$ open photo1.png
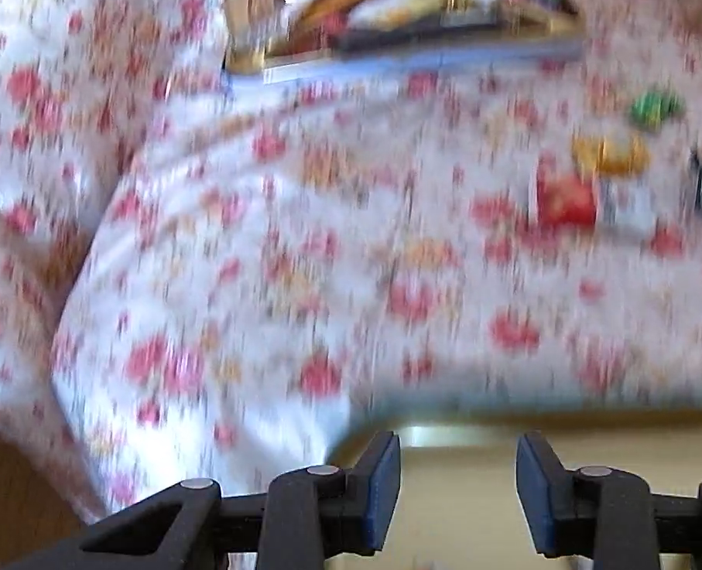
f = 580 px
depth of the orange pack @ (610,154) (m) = 0.34
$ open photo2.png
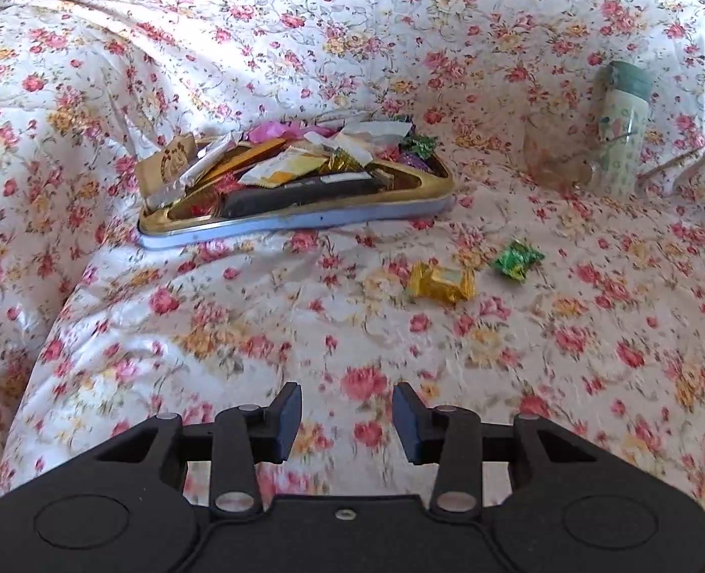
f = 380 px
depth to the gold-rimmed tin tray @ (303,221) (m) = 0.31
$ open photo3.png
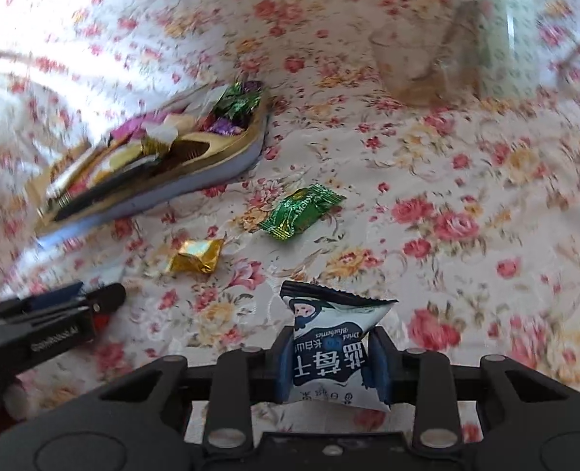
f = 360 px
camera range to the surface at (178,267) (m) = 0.25
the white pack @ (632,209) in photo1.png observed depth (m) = 0.32
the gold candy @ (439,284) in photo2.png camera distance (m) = 0.26
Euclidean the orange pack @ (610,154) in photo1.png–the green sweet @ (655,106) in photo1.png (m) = 0.08
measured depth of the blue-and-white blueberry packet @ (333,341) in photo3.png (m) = 0.12
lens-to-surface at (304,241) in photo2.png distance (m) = 0.31
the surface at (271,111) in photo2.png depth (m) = 0.45
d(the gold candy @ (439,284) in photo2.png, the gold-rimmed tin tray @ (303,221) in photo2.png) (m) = 0.13
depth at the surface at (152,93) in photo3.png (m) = 0.47
